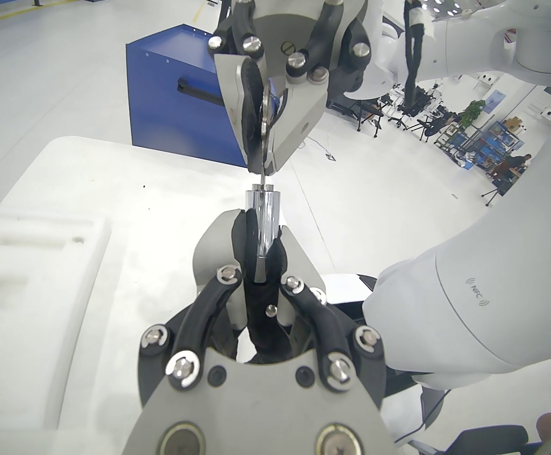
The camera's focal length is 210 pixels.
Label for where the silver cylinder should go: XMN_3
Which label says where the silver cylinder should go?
The silver cylinder should go to XMN_3.
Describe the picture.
Two robot grippers face each other, the lower one holding a shiny silver cylinder and the upper one holding a thin metal piece against it, with a white table and a blue cabinet behind.
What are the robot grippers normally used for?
Grasping and holding objects.
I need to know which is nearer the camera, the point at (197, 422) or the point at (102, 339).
point at (197, 422)
